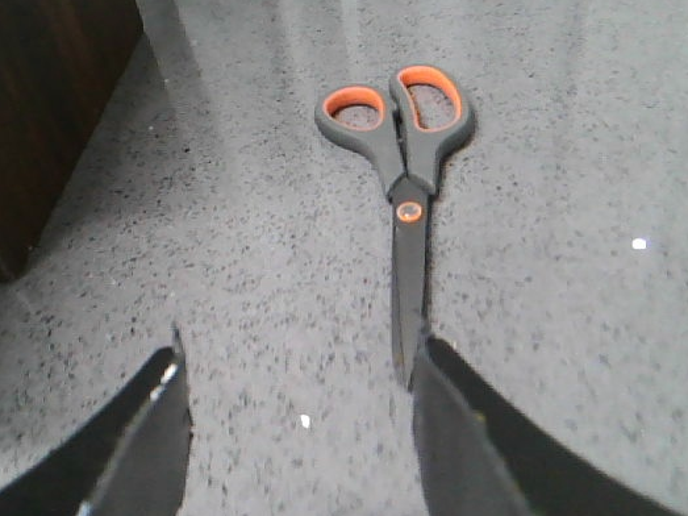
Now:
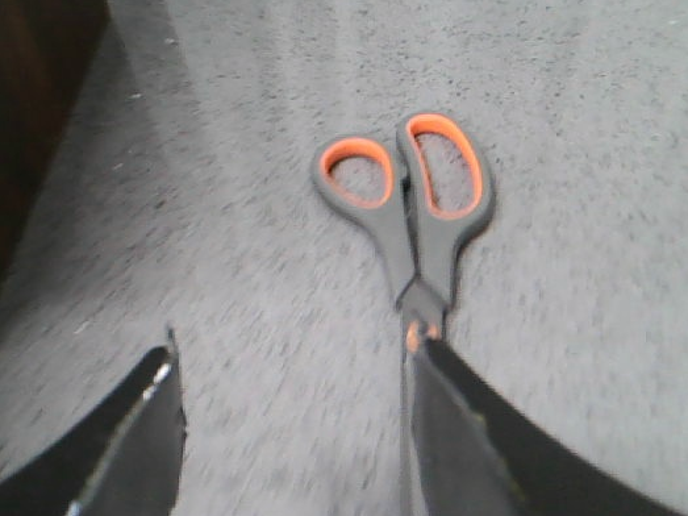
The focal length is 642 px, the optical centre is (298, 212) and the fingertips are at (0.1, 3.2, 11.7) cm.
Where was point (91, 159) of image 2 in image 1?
[128, 125]
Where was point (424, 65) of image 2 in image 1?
[414, 40]
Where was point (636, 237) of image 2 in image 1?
[599, 139]
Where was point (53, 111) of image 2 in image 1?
[96, 87]
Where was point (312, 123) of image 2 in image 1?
[317, 86]
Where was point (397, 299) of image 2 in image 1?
[389, 192]
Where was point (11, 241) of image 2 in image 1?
[61, 178]
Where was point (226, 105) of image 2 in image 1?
[243, 81]
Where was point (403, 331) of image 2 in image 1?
[395, 211]
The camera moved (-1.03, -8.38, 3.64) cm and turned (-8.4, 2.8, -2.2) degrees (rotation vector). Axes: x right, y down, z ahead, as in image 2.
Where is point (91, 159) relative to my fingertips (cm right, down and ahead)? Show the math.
Same point in image 1: (128, 125)
Lens distortion: small
Without the rotation = (128, 125) rotated by (8.4, -2.8, 2.2) degrees = (93, 17)
Shift in y = 17 - 159 = -142 px
Pixels from centre = 17 - 212 = -195 px
Depth = (focal length × move down - pixels from centre × move ahead) / shift = (642 × (-8.38) - (-195) × 3.64) / (-142) = (-5379.96 - (-709.8)) / (-142) = -4670.16 / (-142) = 32.9 cm
Right of the camera = (x - centre x) × depth / focal length = (91 - 298) × 32.9 / 642 = -10.6 cm
Down from the camera = (y - centre y) × depth / focal length = (159 - 212) × 32.9 / 642 = -2.7 cm
Offset = (right, down, depth) - fingertips = (-10.6, -2.7, 32.9) - (0.1, 3.2, 11.7) = (-10.7, -5.9, 21.2) cm
Between the fingers? no
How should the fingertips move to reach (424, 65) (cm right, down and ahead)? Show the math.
Same point in image 1: (414, 40)
Lens distortion: small
Without the rotation = (414, 40) rotated by (8.4, -2.8, 2.2) degrees = (396, -60)
Shift in y = -60 - 65 = -125 px
Pixels from centre = -60 - 212 = -272 px
Depth = (focal length × move down - pixels from centre × move ahead) / shift = (642 × (-8.38) - (-272) × 3.64) / (-125) = (-5379.96 - (-990.08)) / (-125) = -4389.88 / (-125) = 35.1 cm
Right of the camera = (x - centre x) × depth / focal length = (424 - 298) × 35.1 / 642 = 6.9 cm
Down from the camera = (y - centre y) × depth / focal length = (65 - 212) × 35.1 / 642 = -8.0 cm
Offset = (right, down, depth) - fingertips = (6.9, -8.0, 35.1) - (0.1, 3.2, 11.7) = (6.8, -11.2, 23.4) cm
Between the fingers? no
